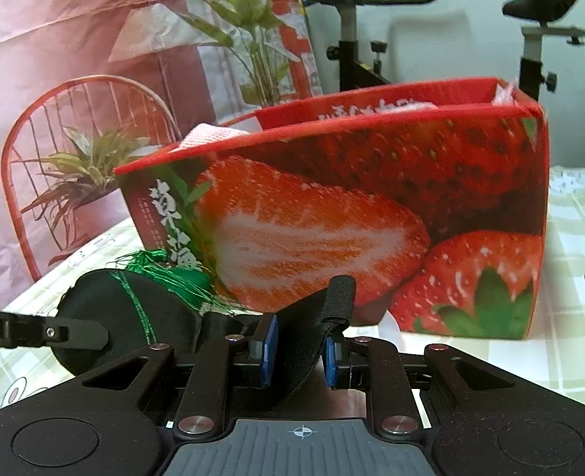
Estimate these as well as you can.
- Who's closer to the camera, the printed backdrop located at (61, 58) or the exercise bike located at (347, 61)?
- The printed backdrop
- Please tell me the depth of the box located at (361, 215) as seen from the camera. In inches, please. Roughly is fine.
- 7 in
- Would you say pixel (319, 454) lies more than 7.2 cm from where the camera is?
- No
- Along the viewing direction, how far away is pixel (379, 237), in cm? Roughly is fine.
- 18 cm
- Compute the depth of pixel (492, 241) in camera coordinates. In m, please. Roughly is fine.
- 0.15 m
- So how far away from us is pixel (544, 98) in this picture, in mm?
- 863 mm
